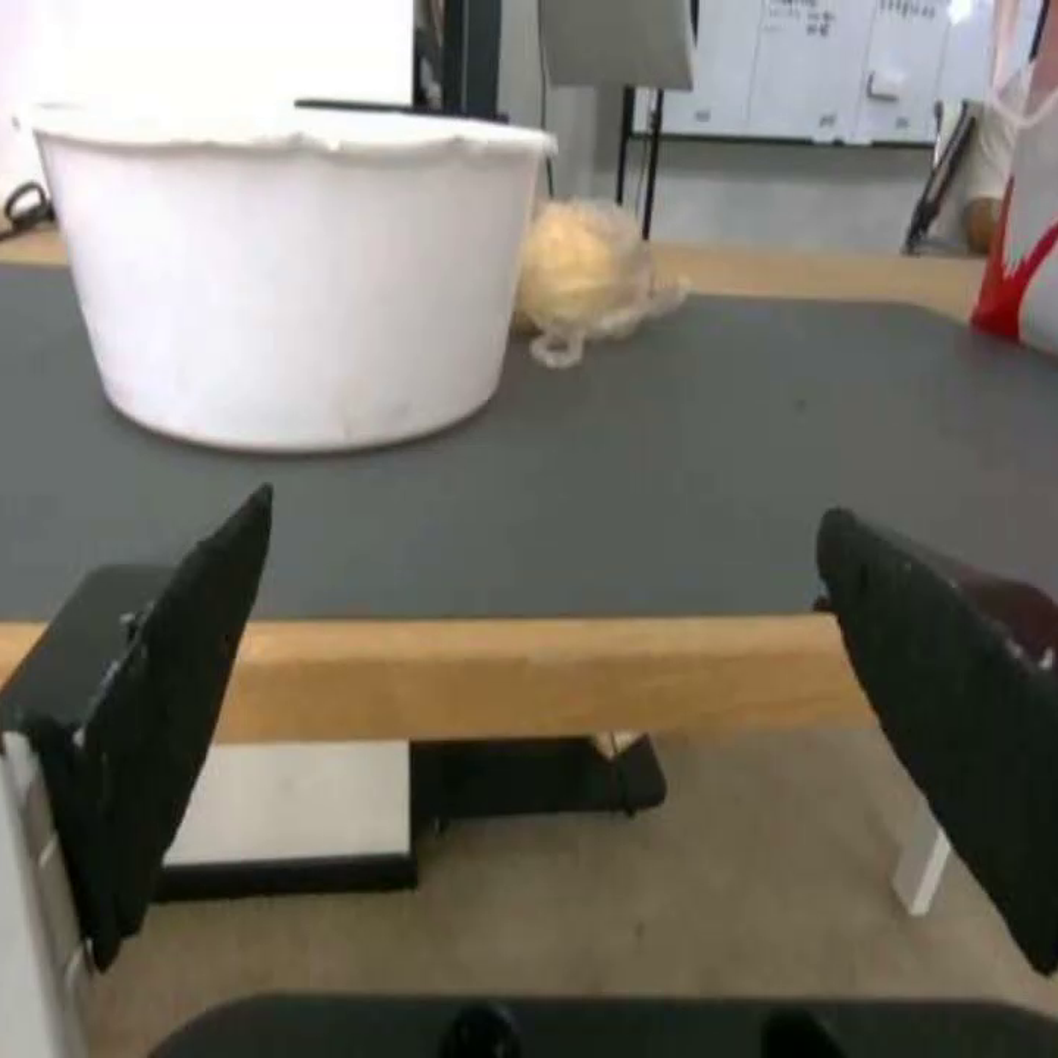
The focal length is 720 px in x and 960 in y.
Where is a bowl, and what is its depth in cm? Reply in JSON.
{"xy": [297, 279], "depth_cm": 25.7}
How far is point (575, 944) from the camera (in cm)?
107.2
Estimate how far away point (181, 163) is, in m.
0.238
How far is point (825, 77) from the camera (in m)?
2.666
